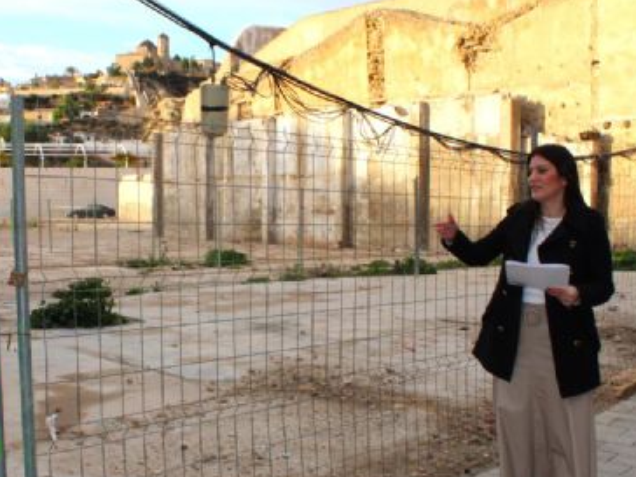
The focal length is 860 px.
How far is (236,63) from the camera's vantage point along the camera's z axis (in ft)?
135

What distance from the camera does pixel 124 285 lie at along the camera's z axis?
15.7 meters

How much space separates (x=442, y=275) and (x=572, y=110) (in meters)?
9.58

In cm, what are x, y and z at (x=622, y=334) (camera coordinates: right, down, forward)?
(343, 109, 1001)

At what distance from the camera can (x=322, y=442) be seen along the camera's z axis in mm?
5737

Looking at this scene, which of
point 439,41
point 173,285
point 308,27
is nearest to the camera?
point 173,285

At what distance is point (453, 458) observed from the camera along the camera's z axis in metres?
5.50

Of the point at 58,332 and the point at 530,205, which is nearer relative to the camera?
the point at 530,205

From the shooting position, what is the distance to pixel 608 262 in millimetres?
3733

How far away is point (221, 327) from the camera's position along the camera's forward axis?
415 inches

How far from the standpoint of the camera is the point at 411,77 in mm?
29406

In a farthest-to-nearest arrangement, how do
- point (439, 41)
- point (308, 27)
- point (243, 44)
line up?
point (243, 44) → point (308, 27) → point (439, 41)

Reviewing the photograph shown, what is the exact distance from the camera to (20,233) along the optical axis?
9.34ft

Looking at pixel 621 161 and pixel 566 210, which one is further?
pixel 621 161

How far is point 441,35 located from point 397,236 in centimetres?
1039

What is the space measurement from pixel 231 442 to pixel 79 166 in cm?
220

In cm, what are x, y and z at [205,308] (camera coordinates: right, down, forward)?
(-163, 101, 1225)

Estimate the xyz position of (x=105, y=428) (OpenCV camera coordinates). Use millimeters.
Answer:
(-1478, 1328, 5837)

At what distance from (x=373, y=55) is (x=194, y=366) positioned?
2360 cm

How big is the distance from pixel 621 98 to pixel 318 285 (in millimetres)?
12146

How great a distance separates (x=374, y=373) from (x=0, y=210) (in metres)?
4.67

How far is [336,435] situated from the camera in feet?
19.4

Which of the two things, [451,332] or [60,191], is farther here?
[451,332]
